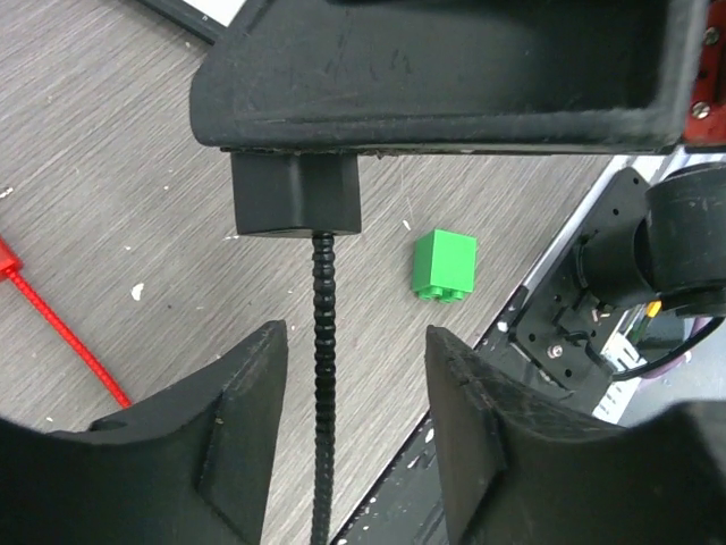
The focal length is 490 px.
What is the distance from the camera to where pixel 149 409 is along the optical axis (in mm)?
83

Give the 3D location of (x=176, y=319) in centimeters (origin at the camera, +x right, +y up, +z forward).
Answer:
(-11.4, -2.9, 29.8)

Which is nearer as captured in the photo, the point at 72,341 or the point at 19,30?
the point at 72,341

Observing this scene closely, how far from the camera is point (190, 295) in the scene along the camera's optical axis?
30.3 cm

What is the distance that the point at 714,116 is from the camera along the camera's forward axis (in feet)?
0.227

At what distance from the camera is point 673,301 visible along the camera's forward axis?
1.005 feet

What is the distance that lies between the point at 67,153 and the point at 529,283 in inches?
13.01

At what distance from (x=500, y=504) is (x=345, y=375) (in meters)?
0.259

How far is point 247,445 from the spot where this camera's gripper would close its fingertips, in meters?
0.057

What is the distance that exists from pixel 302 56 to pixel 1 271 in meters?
0.258

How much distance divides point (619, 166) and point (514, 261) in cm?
14.9

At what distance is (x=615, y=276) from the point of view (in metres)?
0.353

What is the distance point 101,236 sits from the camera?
293mm

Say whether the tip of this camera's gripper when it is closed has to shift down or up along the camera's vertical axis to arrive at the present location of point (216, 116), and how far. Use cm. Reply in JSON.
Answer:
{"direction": "up", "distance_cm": 4.7}

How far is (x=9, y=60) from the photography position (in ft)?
0.967

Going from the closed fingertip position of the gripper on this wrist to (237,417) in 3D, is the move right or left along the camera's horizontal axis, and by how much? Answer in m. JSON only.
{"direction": "left", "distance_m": 0.020}

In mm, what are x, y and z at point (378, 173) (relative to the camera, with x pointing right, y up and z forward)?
(11, 72, 358)

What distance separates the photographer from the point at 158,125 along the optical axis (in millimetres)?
315

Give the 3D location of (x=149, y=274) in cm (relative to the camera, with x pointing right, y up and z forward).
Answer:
(-13.0, -0.1, 29.8)

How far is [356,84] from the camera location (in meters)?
0.079

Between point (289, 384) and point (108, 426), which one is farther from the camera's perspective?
point (289, 384)

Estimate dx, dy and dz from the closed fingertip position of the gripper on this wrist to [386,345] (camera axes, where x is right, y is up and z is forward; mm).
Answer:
(19, -31, 187)

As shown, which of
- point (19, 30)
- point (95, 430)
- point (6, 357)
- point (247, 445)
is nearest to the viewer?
point (95, 430)

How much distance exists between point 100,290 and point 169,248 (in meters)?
0.046

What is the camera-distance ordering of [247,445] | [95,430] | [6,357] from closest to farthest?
[95,430] < [247,445] < [6,357]

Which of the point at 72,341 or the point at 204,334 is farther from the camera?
the point at 204,334

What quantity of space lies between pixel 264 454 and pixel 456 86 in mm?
91
